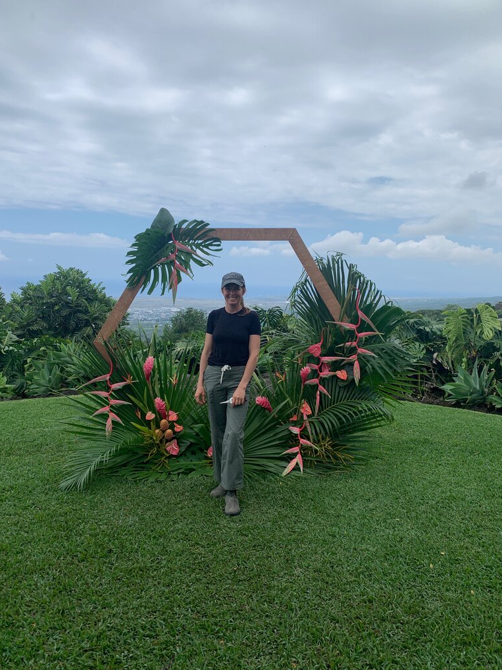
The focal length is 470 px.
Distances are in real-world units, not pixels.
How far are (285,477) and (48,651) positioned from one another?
7.37 feet

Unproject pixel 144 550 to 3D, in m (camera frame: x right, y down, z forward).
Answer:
(-0.66, 1.33, 2.91)

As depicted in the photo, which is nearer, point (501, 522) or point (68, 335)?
point (501, 522)

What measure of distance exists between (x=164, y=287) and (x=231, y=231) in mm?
799

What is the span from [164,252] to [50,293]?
23.9ft

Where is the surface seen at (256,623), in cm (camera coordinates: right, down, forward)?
(3, 143, 234)

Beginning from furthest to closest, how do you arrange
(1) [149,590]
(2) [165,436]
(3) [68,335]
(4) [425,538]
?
(3) [68,335], (2) [165,436], (4) [425,538], (1) [149,590]

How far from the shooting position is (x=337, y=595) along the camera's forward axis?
2.54 meters

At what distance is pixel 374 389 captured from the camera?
4407mm

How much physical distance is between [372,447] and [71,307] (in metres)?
7.91

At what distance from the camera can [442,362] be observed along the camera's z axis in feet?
28.4

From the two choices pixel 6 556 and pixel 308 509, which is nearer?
pixel 6 556

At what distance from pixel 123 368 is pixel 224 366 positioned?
1067mm

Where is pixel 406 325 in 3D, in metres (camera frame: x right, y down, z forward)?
(3.17, -0.19, 9.57)

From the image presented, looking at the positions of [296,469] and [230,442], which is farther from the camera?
[296,469]

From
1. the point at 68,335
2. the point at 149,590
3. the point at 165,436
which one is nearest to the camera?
the point at 149,590

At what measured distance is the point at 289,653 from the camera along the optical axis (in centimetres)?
218

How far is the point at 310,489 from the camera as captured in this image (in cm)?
383

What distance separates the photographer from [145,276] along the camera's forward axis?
426 centimetres

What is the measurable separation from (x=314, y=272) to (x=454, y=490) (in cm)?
217

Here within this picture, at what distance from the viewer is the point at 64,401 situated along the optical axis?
715 centimetres

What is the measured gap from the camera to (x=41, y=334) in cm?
1032

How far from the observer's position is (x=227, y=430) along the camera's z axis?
351cm
